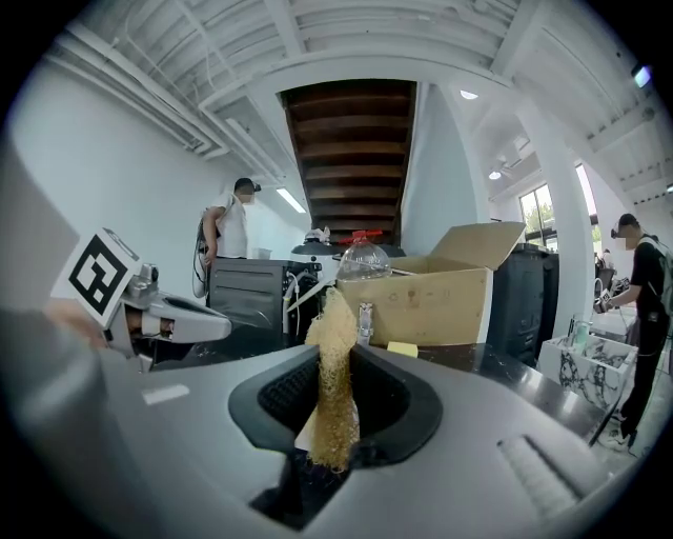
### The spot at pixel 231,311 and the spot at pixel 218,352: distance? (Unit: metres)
As the crow flies, the spot at pixel 231,311 to the spot at pixel 218,352 is 0.47 metres.

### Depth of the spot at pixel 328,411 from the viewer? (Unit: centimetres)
Measured from the camera, the spot at pixel 328,411 is 9 centimetres away.

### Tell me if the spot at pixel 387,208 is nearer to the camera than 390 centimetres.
yes

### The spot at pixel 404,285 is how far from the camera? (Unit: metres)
From where the picture was taken, the spot at pixel 404,285 is about 0.49 metres away.

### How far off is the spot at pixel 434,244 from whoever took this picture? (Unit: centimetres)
The spot at pixel 434,244 is at a depth of 116 centimetres.

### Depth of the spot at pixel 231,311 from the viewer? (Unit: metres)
Relative to the camera, the spot at pixel 231,311 sits at a depth of 0.77 metres.

